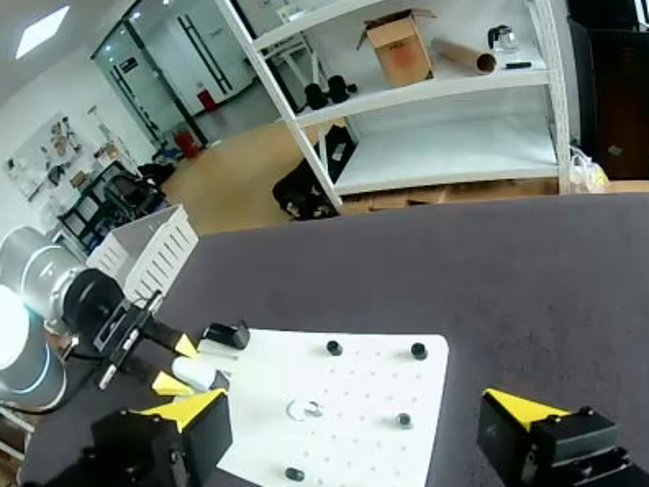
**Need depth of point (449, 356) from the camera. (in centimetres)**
About 26.3 centimetres

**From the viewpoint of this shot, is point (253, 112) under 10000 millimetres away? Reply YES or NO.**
YES

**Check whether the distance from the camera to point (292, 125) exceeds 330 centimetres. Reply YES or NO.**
NO

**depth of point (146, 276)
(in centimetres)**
About 52.5 centimetres

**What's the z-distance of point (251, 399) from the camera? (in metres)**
About 0.314 metres

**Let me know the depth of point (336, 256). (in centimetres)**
About 42.0 centimetres

